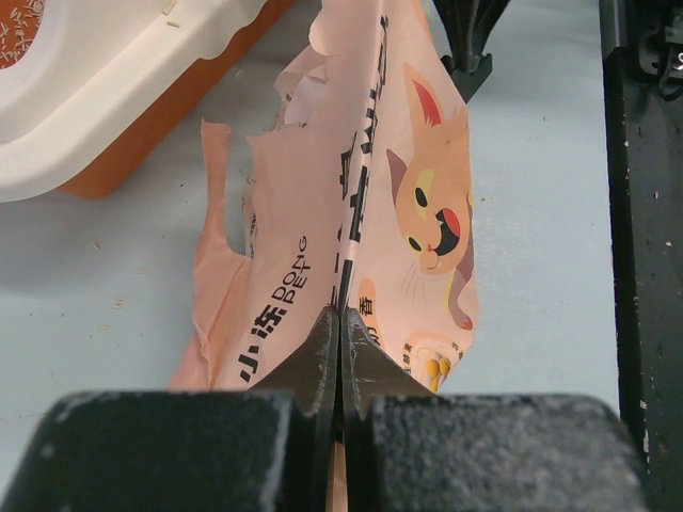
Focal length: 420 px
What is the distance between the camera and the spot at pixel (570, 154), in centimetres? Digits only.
35.0
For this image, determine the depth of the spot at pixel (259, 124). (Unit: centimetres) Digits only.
33.2
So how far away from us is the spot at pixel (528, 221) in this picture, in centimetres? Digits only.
33.2
